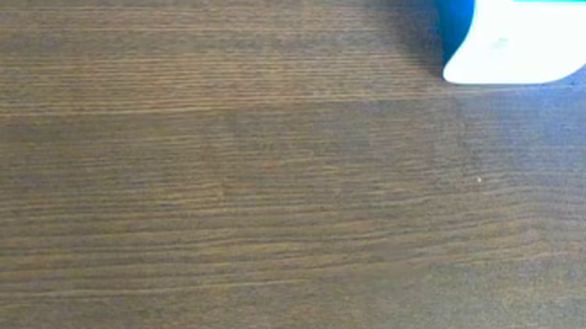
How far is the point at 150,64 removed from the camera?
0.347m

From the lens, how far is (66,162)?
0.325 metres

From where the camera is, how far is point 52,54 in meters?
0.338

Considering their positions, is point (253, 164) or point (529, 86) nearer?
point (253, 164)

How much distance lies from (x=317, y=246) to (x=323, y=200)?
0.092ft

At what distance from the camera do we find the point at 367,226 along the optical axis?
13.75 inches

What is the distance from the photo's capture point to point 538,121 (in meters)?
0.388

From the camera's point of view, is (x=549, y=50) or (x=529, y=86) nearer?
(x=549, y=50)

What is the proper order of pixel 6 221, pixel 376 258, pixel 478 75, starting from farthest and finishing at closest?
pixel 478 75
pixel 376 258
pixel 6 221

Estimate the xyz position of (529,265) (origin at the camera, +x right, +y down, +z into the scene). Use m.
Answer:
(0.147, 0.064, 0.363)

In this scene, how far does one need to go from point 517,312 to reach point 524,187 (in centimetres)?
7.9

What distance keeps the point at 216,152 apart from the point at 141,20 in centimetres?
9.2

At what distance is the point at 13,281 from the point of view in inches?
11.96

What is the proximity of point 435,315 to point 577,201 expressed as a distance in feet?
0.403

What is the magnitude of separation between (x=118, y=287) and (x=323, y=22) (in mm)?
205

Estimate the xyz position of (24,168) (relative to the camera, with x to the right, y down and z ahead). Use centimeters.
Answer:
(-15.2, 0.2, 31.9)

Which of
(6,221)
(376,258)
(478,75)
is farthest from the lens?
(478,75)

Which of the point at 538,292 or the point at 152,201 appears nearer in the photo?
the point at 152,201

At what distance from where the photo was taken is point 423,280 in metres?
0.348

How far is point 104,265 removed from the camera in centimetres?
31.5

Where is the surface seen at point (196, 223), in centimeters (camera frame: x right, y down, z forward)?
(-5.6, 3.4, 33.0)

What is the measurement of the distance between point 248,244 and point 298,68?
4.47 inches

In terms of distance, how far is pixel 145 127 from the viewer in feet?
1.109
